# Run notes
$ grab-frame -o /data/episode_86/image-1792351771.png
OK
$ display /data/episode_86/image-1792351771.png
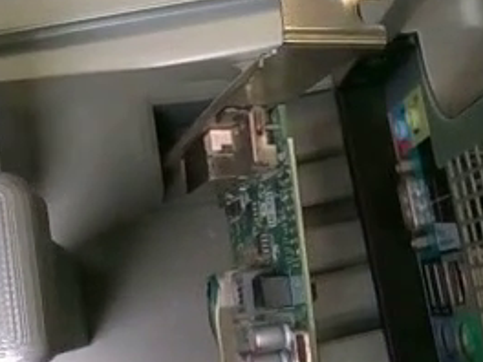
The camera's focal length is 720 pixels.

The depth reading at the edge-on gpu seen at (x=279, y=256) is eighteen centimetres.
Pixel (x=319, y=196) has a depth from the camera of twenty-six centimetres.
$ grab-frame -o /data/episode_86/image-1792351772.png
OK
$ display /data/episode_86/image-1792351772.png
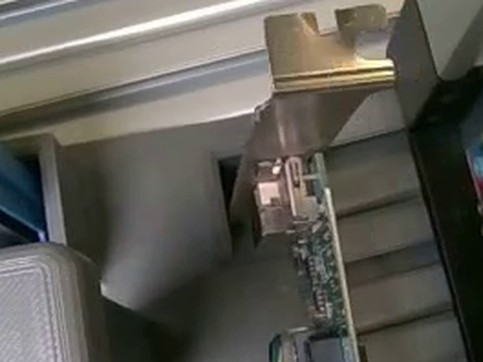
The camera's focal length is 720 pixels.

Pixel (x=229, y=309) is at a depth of twenty-three centimetres.
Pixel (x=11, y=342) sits ten centimetres from the camera.
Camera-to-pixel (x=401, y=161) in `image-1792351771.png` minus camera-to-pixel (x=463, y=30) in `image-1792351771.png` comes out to five centimetres.
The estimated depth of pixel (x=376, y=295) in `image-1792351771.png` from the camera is twenty-five centimetres.
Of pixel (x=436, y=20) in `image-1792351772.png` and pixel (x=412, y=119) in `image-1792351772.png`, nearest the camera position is pixel (x=436, y=20) in `image-1792351772.png`.
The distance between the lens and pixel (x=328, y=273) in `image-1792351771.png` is twenty-five centimetres.
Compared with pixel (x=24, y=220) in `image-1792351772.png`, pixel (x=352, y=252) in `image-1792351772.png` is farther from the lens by four centimetres.
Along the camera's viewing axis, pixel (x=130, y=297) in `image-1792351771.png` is twenty-four centimetres out.
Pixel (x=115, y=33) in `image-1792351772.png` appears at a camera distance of twenty-six centimetres.
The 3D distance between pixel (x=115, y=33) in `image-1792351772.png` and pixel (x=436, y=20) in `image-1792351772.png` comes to twelve centimetres.
